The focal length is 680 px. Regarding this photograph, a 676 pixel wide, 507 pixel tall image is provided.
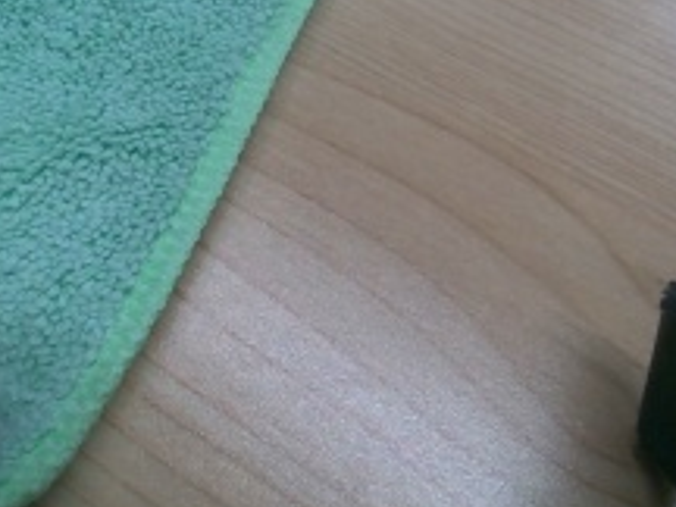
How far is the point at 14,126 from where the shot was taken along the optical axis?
0.324ft

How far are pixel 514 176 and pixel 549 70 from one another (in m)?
0.02

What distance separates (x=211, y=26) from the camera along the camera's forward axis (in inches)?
4.40

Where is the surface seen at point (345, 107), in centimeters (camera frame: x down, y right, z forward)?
(-2.5, 0.1, 12.0)

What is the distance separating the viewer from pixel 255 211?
0.11m

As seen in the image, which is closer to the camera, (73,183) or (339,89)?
(73,183)

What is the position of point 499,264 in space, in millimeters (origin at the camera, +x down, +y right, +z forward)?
(2, 25, 111)

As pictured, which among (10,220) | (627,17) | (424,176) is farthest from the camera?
(627,17)

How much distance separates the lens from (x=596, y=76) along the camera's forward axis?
12.9cm

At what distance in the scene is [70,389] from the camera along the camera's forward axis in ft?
0.28

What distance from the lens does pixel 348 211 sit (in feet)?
0.37

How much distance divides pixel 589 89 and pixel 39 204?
9.6cm

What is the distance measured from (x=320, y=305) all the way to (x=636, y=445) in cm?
4.8

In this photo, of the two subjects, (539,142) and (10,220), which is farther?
(539,142)

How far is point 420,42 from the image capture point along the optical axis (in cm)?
12.9

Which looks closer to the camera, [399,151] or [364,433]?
[364,433]

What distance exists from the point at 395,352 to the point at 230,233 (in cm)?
3.2

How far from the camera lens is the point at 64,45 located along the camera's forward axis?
0.11 metres

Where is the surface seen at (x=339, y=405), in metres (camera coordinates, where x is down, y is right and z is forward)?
(0.022, 0.000, 0.098)

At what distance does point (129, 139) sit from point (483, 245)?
5.8 cm

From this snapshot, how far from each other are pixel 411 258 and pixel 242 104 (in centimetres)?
3.8

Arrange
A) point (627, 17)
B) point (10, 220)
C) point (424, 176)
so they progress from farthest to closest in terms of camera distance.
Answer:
1. point (627, 17)
2. point (424, 176)
3. point (10, 220)

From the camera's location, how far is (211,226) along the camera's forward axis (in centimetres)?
10.7
